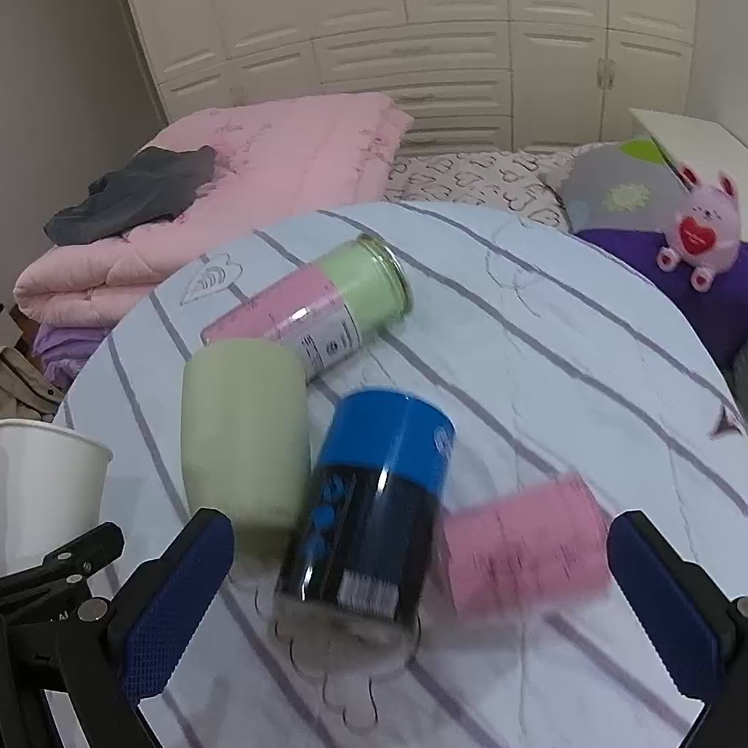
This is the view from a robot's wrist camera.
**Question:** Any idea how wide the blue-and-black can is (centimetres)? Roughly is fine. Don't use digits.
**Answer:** six centimetres

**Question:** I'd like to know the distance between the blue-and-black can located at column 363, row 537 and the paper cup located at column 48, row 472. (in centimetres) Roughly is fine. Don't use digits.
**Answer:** fifteen centimetres

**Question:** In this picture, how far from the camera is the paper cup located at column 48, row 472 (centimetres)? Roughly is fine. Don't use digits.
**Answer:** fifteen centimetres

